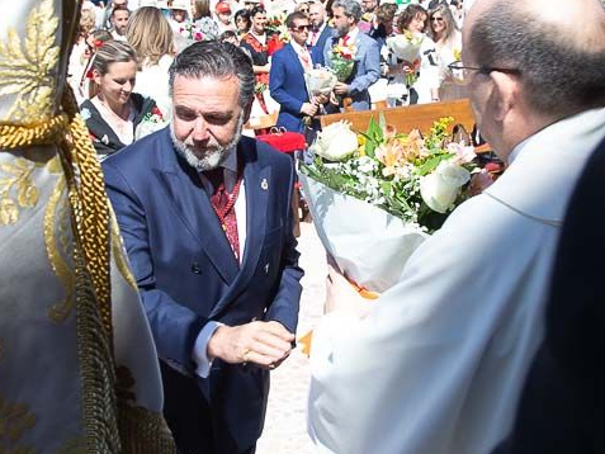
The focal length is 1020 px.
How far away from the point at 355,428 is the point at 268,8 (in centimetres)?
1746

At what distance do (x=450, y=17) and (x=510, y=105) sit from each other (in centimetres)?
858

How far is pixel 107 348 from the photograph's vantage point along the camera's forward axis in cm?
201

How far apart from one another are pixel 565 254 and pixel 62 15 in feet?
4.01

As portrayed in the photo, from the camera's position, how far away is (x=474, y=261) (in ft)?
7.03

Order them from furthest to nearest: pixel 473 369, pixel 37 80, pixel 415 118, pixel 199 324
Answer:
pixel 415 118, pixel 199 324, pixel 473 369, pixel 37 80

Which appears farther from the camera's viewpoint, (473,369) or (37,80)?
(473,369)

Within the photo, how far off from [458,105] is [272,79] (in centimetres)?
397

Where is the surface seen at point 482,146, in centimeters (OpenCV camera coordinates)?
(82, -37, 465)

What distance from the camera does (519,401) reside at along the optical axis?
87 centimetres

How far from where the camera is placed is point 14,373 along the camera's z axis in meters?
1.85

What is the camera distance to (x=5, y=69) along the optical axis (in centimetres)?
170

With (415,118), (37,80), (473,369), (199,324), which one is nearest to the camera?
(37,80)

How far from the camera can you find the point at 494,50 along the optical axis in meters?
2.41

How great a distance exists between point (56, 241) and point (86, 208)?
131 mm

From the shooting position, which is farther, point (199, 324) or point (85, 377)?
point (199, 324)

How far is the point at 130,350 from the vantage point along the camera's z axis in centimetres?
214

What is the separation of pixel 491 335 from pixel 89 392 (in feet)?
2.69

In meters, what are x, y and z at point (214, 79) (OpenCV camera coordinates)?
(-0.29, -0.50, 3.40)

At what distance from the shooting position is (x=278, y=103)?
370 inches

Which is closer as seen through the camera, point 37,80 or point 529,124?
point 37,80

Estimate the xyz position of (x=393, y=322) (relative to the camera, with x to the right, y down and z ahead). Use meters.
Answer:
(0.20, 0.20, 2.23)

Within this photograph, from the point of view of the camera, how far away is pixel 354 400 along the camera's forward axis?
7.79 ft
